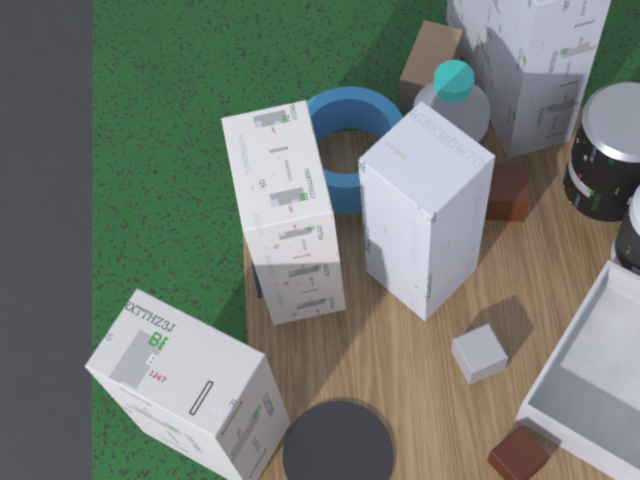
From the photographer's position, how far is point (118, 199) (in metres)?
0.891

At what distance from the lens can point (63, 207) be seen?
1803 millimetres

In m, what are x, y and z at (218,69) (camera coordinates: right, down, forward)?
(-0.097, -0.164, 0.946)

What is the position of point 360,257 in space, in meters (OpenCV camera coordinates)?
(0.035, 0.015, 0.848)

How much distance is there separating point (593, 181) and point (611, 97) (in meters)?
0.069

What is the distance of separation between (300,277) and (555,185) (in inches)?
10.23

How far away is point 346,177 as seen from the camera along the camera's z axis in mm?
828

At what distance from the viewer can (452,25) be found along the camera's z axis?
933mm

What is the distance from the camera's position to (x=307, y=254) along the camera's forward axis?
0.718 m

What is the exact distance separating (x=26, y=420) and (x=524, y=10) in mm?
1205

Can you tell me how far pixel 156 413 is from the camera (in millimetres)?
661

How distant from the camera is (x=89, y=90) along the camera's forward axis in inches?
75.35

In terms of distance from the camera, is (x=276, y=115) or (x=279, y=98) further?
(x=279, y=98)

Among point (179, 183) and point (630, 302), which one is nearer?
point (630, 302)

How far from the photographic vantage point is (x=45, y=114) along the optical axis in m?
1.897

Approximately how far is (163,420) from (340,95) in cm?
33.9

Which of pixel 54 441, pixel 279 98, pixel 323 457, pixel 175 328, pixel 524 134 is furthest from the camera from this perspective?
pixel 54 441
